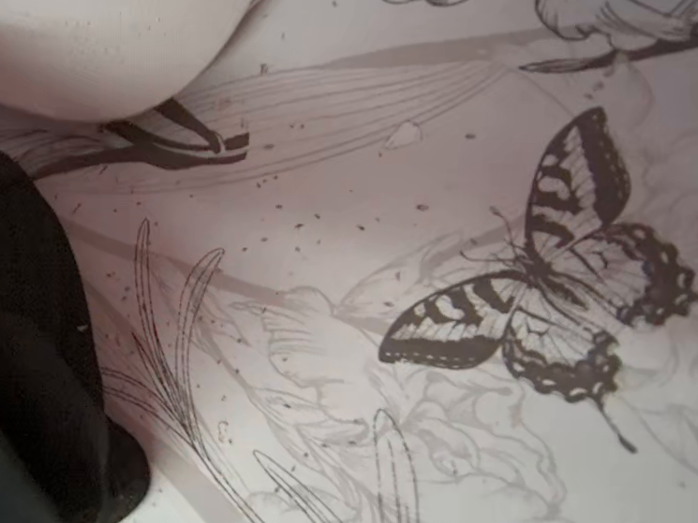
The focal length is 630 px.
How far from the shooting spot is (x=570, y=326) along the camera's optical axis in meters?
0.217

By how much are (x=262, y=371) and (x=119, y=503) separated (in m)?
0.065

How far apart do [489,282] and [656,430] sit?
53mm

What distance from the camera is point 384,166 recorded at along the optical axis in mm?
225

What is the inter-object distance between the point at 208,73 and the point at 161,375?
10.6 cm

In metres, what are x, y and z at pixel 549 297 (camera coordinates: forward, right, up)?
(0.218, 0.053, -0.009)

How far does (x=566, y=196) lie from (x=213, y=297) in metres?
0.110

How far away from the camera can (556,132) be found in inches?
8.78

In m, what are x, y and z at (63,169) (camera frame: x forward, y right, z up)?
(0.232, -0.111, 0.034)

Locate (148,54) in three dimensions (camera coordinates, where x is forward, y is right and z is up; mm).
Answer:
(214, -69, 69)

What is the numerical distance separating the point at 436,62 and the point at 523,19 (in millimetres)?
27

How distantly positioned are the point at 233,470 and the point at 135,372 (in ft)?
0.152

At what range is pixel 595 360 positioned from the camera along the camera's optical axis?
216mm

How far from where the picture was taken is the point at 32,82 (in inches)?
8.36

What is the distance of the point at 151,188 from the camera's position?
0.750 ft

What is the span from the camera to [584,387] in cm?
21.5

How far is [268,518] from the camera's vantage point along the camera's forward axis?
8.46 inches

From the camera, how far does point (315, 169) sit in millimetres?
226
